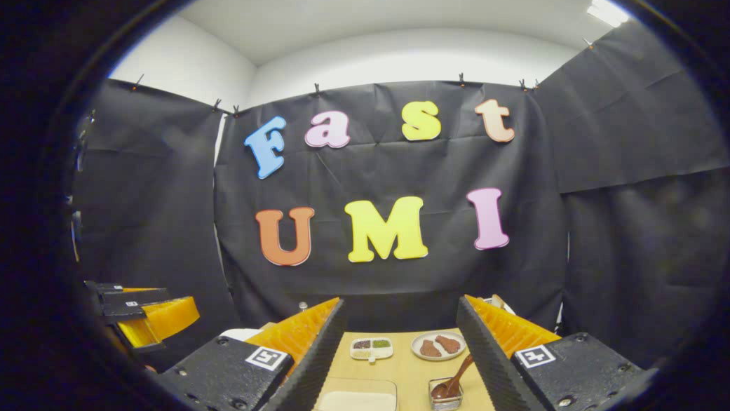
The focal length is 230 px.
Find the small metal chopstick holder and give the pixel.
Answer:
[444,396]

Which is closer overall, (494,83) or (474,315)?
(474,315)

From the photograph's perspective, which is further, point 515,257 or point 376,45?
point 376,45

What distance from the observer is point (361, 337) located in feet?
2.665

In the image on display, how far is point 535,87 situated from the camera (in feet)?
3.159

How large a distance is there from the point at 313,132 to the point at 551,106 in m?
1.387

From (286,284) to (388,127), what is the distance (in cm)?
106.1

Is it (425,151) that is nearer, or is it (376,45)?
(425,151)

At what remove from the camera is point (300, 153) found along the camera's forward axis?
1.132 meters

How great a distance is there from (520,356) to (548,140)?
137.7 centimetres

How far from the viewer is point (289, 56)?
157.0 centimetres

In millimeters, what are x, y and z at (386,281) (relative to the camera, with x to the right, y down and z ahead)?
(92, 394, 974)

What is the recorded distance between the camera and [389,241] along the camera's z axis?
3.341ft

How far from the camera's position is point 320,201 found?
3.611 ft

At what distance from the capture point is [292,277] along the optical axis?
104.8 centimetres

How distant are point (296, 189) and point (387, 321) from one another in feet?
2.806

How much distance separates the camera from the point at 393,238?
1.018 meters

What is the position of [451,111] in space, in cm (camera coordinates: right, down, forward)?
(46.1, -60.8, 109.3)
